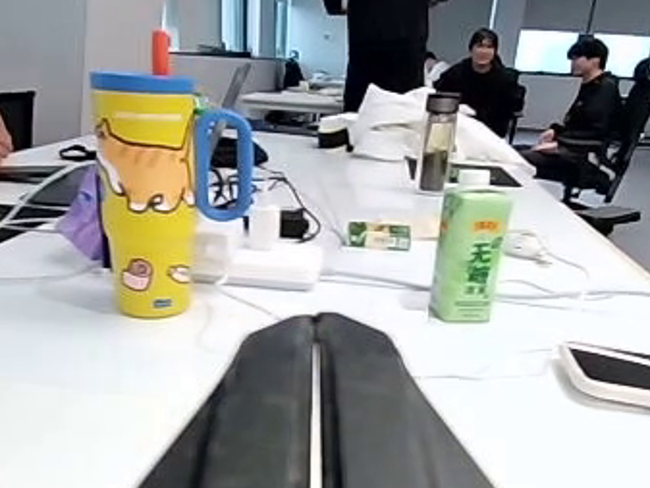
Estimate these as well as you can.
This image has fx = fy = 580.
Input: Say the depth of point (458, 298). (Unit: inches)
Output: Roughly 20.4 inches.
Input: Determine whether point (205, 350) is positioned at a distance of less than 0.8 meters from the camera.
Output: yes
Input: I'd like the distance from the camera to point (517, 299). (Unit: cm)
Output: Around 57.7 centimeters.
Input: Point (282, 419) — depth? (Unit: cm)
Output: 6.5 centimeters.
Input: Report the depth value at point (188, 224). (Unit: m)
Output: 0.478 meters.
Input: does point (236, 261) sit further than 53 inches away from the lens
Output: no
